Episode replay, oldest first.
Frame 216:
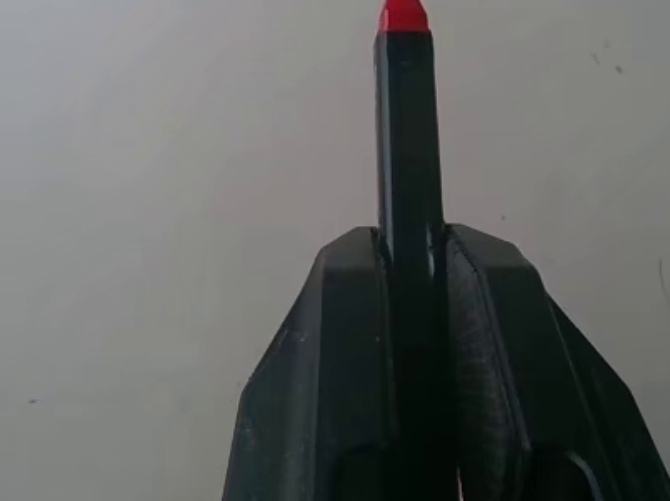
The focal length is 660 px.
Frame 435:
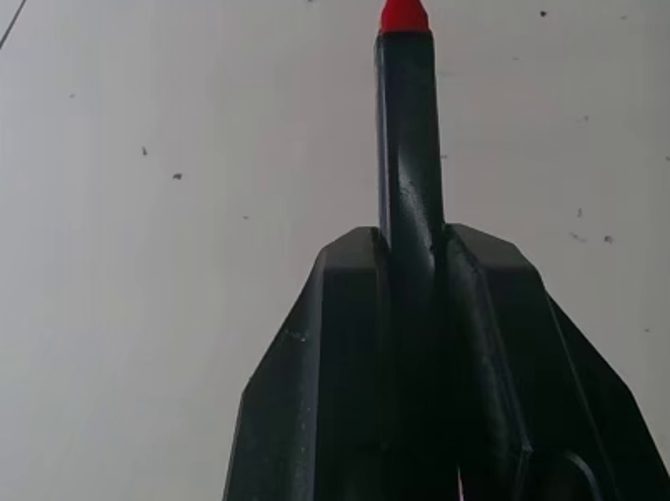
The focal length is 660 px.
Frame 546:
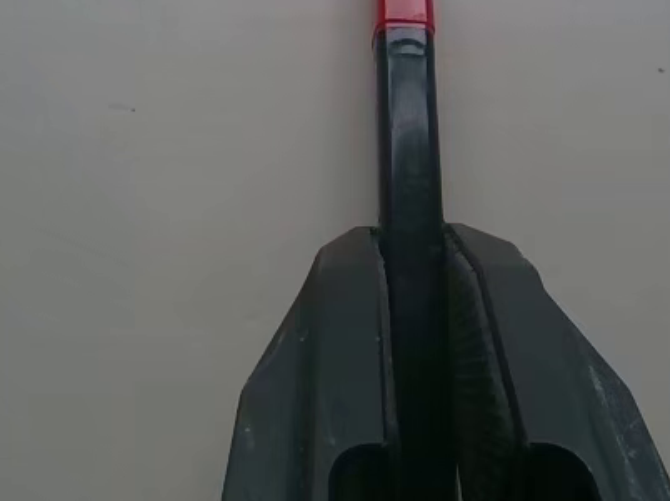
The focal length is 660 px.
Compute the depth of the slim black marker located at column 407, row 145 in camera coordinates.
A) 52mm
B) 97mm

B

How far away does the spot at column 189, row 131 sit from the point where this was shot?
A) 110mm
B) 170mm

A

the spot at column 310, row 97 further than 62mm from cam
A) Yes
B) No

A

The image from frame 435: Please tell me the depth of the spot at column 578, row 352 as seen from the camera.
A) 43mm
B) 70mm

B

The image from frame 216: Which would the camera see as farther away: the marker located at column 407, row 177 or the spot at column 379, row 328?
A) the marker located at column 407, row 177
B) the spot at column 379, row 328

A

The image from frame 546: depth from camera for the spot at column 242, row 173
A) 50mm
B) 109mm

B

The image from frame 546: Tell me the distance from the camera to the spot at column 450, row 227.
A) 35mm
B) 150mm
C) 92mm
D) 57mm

C

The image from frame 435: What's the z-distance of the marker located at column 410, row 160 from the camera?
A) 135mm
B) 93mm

B

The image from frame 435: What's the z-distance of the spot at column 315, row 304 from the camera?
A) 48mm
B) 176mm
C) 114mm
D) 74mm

D

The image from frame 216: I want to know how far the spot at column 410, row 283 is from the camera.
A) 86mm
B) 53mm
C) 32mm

A

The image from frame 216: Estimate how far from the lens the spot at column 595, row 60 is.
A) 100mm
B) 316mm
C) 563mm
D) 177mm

D

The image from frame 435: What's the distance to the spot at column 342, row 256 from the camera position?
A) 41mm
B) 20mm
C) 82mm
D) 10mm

C

